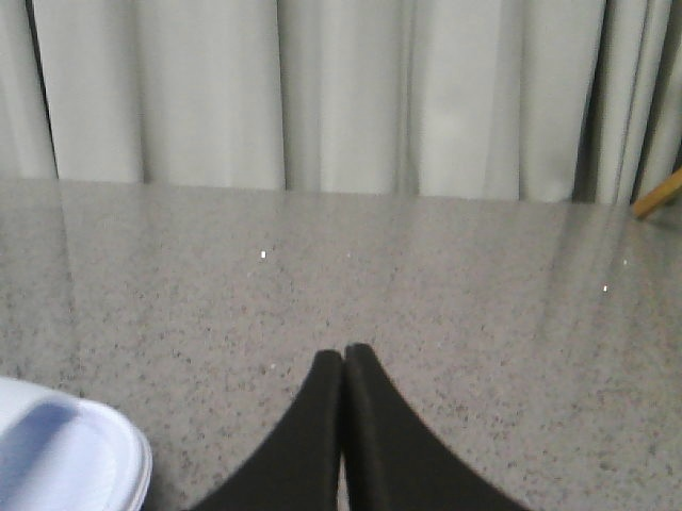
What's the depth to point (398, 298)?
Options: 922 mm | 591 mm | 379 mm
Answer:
379 mm
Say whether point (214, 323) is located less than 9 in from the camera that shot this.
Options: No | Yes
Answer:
No
